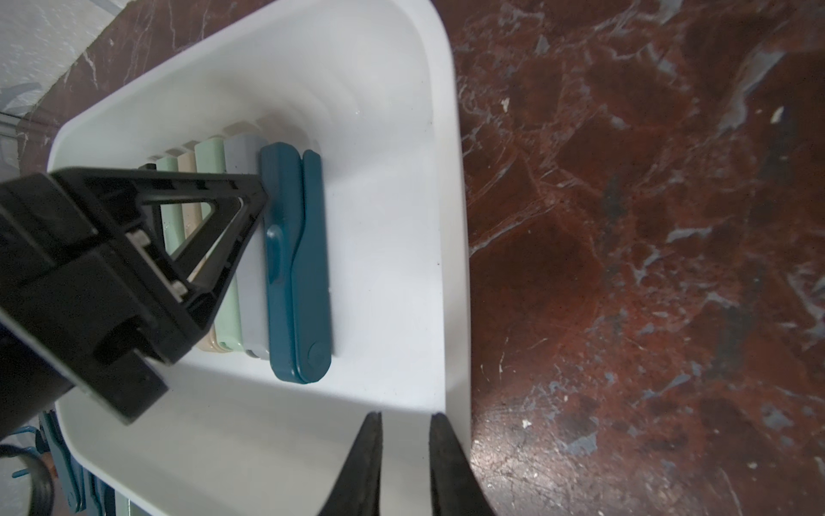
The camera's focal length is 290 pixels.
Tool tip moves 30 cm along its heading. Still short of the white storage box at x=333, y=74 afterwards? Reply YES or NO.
NO
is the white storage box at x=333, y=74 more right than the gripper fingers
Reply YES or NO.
NO
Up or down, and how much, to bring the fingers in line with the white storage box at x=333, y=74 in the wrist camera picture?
Just 10.1 cm up.
